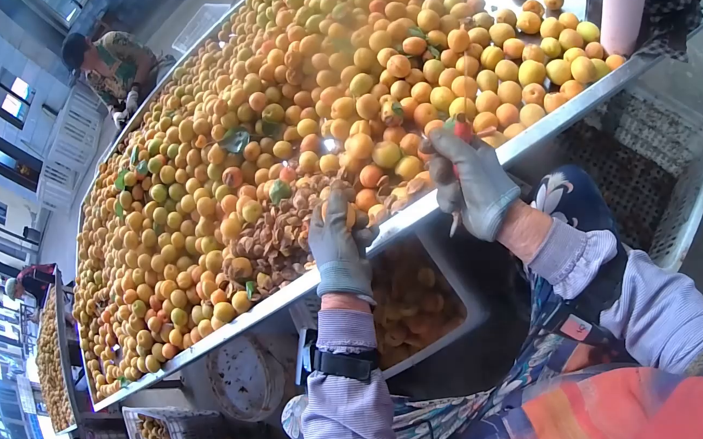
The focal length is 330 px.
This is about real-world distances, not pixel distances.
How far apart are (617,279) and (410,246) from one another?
0.533 m

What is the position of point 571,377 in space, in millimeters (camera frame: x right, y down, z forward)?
(237, 191, 287)

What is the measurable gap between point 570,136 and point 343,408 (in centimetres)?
84.9

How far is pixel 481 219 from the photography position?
30.1 centimetres

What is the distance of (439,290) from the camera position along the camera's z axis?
69.1 centimetres

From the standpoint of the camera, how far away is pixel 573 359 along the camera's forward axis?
12.38 inches

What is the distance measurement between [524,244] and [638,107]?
582 mm

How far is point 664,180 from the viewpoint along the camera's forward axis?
575 mm

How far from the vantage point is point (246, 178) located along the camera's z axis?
2.163 feet

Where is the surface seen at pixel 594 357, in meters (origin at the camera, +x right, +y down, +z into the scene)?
(0.283, 0.181, 0.300)

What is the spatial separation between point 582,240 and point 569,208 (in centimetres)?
9.7

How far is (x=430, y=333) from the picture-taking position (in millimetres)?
660

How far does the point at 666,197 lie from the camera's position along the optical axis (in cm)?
56.4

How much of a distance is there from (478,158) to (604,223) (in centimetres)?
20.8

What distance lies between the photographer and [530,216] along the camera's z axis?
0.914ft

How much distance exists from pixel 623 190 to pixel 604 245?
2.026 ft

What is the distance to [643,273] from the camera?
0.705 feet

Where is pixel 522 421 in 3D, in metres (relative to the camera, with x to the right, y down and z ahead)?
(0.150, 0.202, 0.246)
